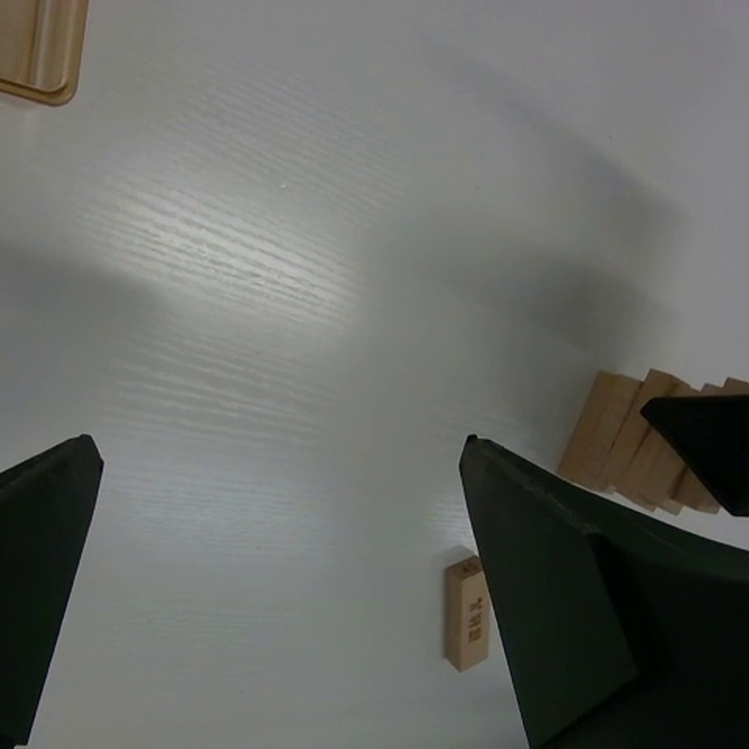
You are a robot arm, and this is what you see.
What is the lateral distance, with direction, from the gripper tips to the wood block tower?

For the wood block tower: 20.6 centimeters right.

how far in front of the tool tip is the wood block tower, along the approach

11.9 centimeters or so.

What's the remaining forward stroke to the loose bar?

Looks like 4.9 centimeters.

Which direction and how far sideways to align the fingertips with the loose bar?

Just about 11.1 centimeters right.

